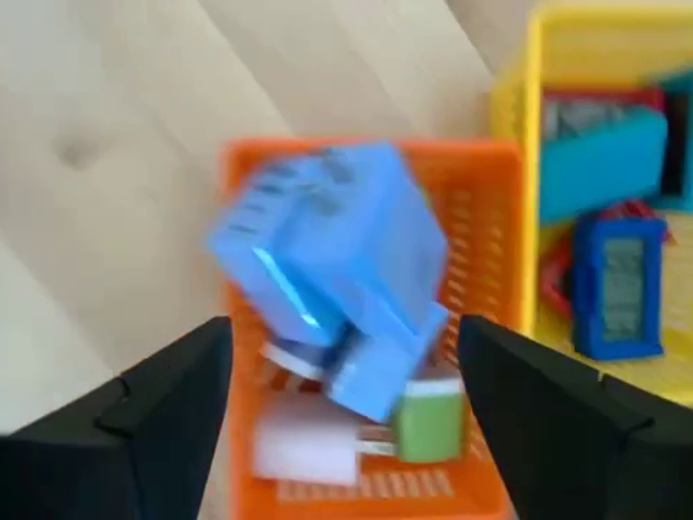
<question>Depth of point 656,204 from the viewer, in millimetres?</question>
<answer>225</answer>
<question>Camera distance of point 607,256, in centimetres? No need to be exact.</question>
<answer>21</answer>
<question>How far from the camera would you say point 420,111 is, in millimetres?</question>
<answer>228</answer>
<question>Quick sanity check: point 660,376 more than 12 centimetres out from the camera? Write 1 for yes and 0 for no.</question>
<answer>1</answer>
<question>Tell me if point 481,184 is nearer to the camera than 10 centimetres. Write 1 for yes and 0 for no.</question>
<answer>0</answer>
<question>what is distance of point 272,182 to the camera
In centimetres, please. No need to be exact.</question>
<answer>16</answer>
